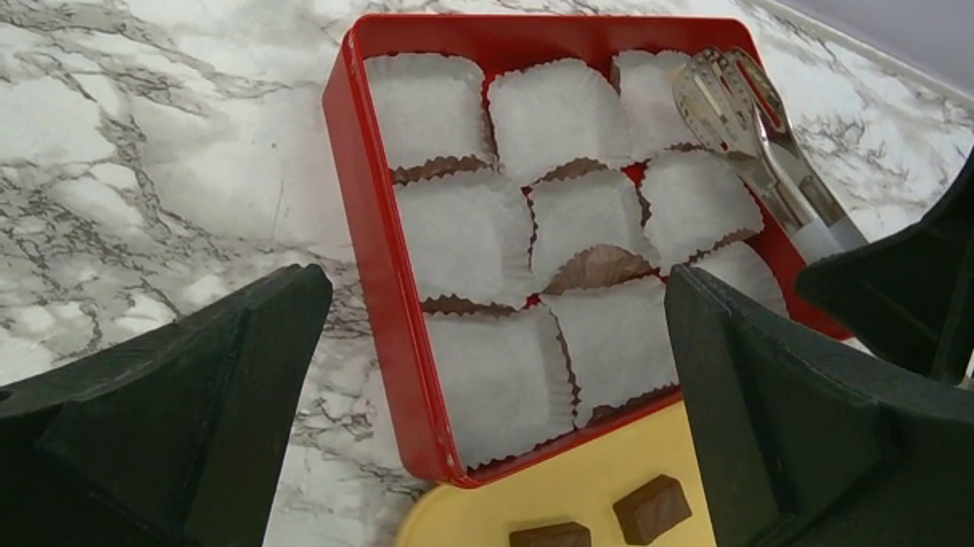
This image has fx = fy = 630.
**is the robot hand on the right or left of the yellow tray near (455, 533) in this shot?**
right

**Is the Euclidean distance from the gripper fingertips to the red box near (502, 42) at most 40 centimetres? Answer yes or no.**
Yes.

**Up or down: where is the red box near (502, 42) in the image relative to the yellow tray near (455, 533)?**
up

